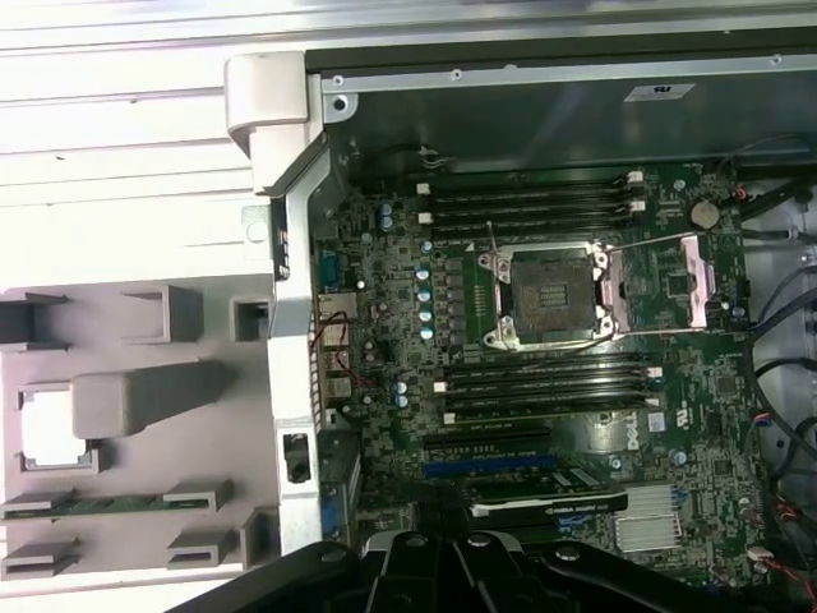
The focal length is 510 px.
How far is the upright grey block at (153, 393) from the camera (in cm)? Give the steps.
True size ≈ 2.8 cm
Edges: (151, 367), (157, 421)
Size in the image = √((157 − 151)² + (421 − 367)²) = 54 px
Distance = focal length × true size ÷ size in the image = 510 × 2.8 ÷ 54 = 26.4 cm
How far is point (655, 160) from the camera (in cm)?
36.0
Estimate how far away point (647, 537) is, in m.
0.350
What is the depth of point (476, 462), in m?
0.352
